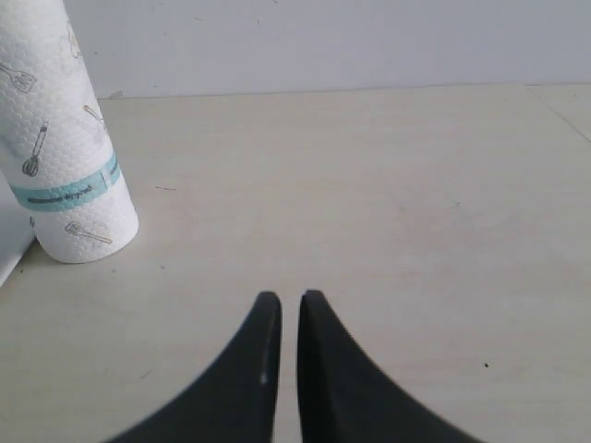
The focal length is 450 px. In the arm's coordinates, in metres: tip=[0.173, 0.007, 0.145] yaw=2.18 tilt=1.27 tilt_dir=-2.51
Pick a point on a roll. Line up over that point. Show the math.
Roll: at (60, 168)
Spot straight below the gripper: below the picture
Gap right in the picture ≈ -0.171 m
Gap up in the picture ≈ 0.204 m
Picture right, in the arm's axes = (cos(yaw), sin(yaw)) = (cos(2.18), sin(2.18)) = (-0.572, 0.820)
Picture up, in the arm's axes = (-sin(yaw), cos(yaw)) = (-0.820, -0.572)
Move = gap right × picture right + gap up × picture up = -0.171 × (-0.572, 0.820) + 0.204 × (-0.820, -0.572) = (-0.069, -0.257) m
Goal = tip + move = (0.173, 0.007) + (-0.069, -0.257) = (0.104, -0.250) m
Length of the move = √((-0.069)² + (-0.257)²) = 0.266 m
Lined up before moving (within 0.02 m)? 0.266 ≥ 0.02, so no
